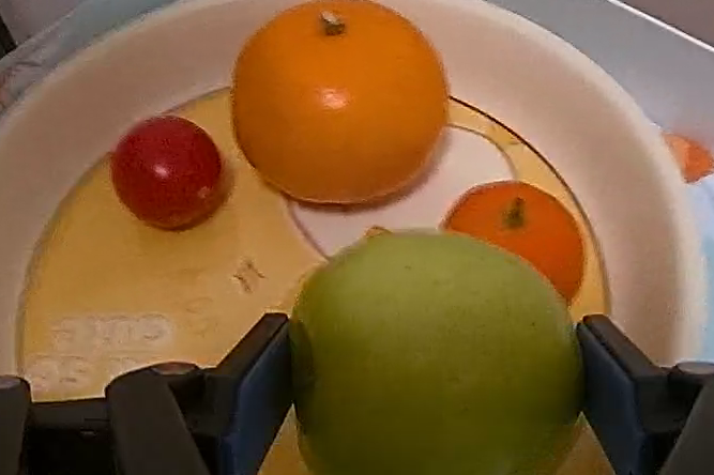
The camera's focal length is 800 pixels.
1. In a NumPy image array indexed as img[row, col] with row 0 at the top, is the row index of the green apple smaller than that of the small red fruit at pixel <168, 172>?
no
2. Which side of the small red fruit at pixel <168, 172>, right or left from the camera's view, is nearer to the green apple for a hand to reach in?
right
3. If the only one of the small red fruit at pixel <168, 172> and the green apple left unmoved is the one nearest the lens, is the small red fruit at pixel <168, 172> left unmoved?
no
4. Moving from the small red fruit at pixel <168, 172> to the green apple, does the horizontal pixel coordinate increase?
yes
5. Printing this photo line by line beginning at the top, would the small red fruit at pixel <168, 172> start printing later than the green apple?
no
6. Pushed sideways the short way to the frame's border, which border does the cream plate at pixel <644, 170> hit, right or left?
right
